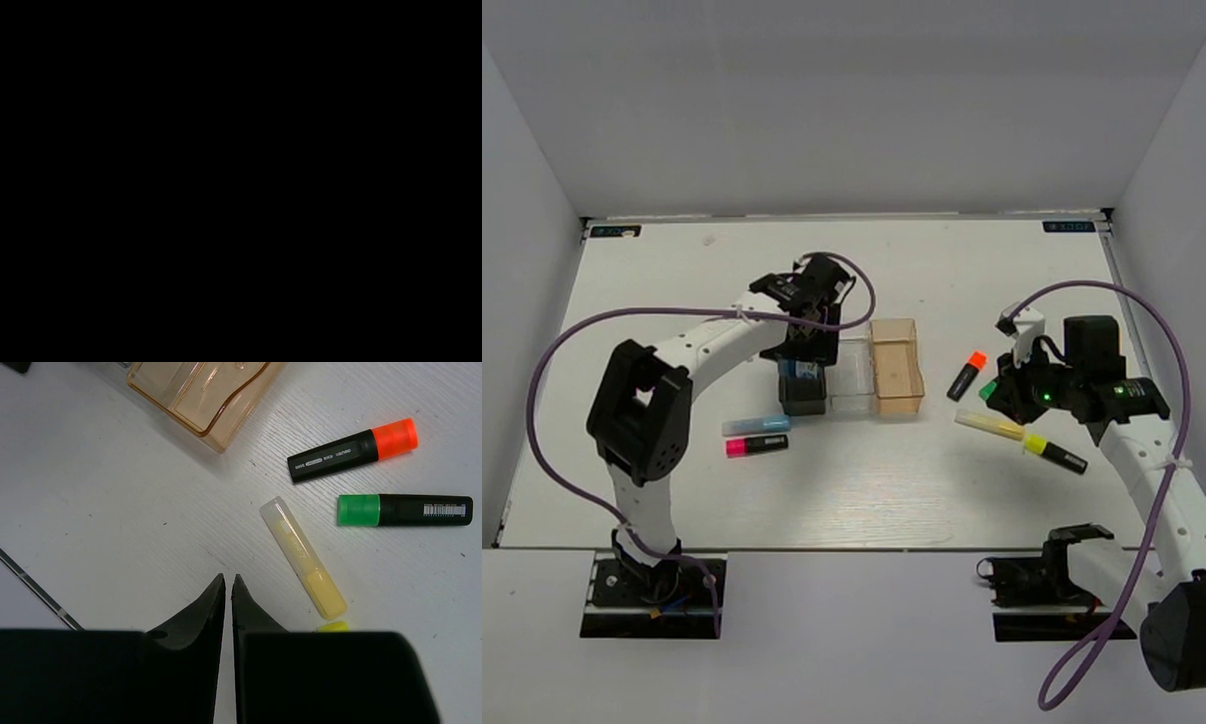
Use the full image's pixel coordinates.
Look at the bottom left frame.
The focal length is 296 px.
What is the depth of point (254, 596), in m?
0.280
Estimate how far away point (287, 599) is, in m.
0.275
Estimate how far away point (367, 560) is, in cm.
26.0
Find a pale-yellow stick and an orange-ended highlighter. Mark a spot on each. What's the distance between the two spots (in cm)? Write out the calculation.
Pale-yellow stick: pixel (303, 555), depth ≈ 26.0 cm
Orange-ended highlighter: pixel (354, 450), depth ≈ 24.4 cm
Gap across the image ≈ 9.6 cm
Depth gap = 26.0 - 24.4 = 1.6 cm
Total distance = √(gap across the image² + depth gap²) = √(9.6² + 1.6²) = 9.7 cm
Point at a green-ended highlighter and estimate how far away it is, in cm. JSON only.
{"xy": [407, 509], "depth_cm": 23.9}
